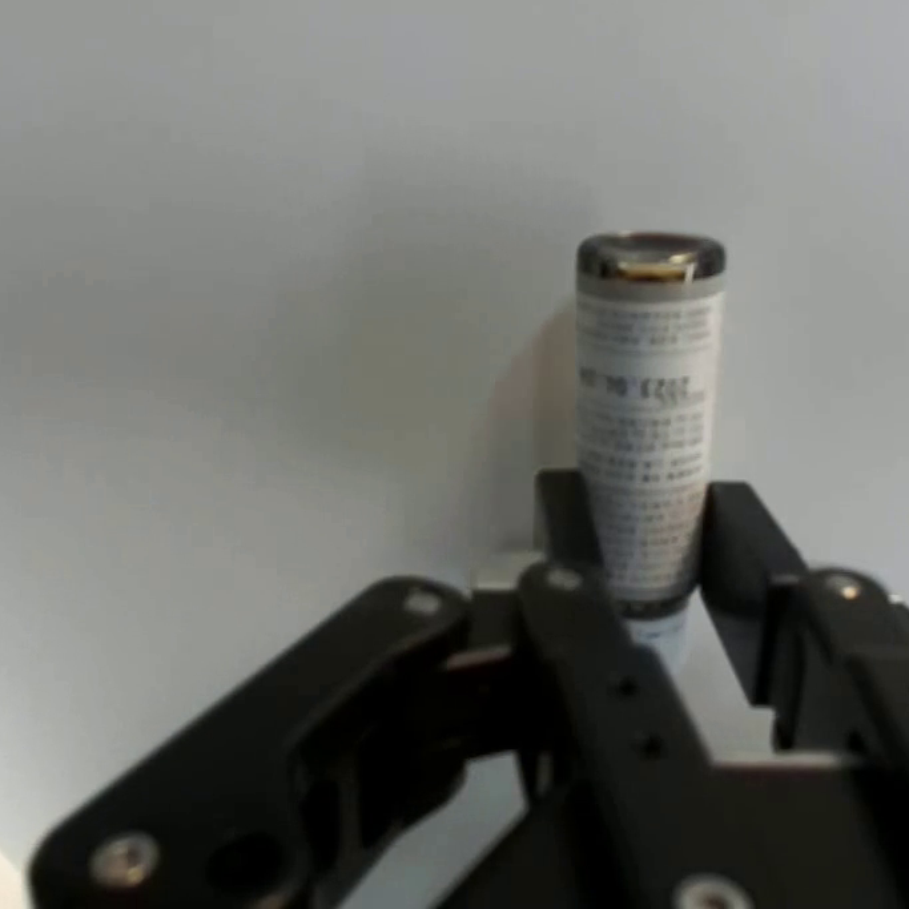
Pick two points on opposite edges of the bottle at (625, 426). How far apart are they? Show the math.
Physical size ≈ 2.2 cm
Endpoints: (576, 424), (711, 432)
Apparent size = √((711 - 576)² + (432 - 424)²) = 135 px
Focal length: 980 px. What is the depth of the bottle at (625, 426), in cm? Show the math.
Distance = focal length × physical size / apparent size = 980 × 2.2 / 135 = 16.0 cm
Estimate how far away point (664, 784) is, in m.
0.083
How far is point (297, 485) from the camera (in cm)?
19.9
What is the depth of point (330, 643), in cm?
11.2
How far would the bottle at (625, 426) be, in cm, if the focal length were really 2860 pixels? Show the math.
Distance = focal length × physical size / apparent size = 2860 × 2.2 / 135 = 46.6 cm
